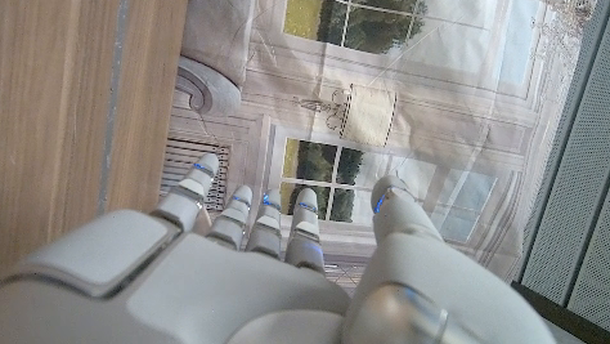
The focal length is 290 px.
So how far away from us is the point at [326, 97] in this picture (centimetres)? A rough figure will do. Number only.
63
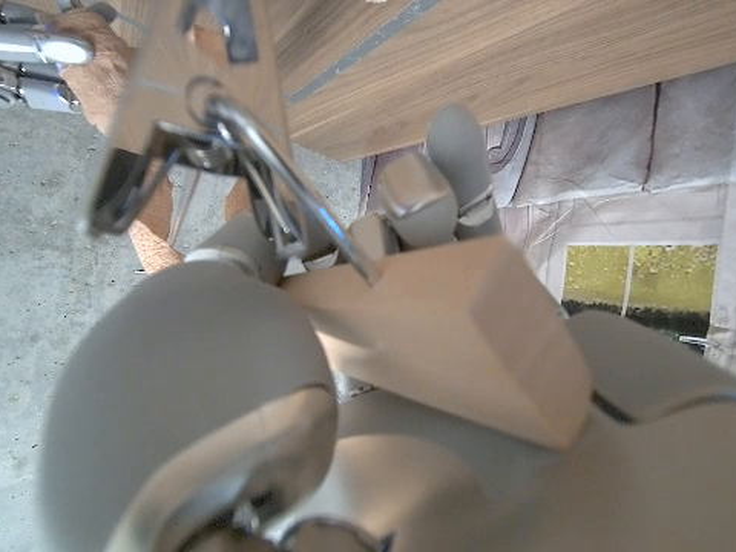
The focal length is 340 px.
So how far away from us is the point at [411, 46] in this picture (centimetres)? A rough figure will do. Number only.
43
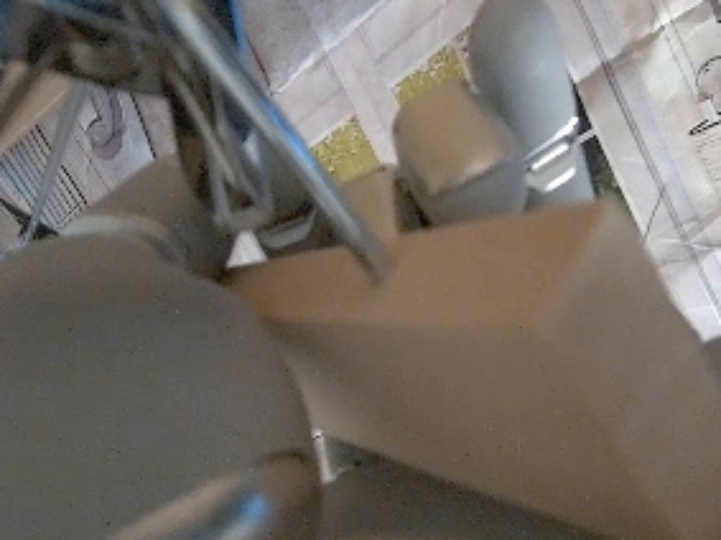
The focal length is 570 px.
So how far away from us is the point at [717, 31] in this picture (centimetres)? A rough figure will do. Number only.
40
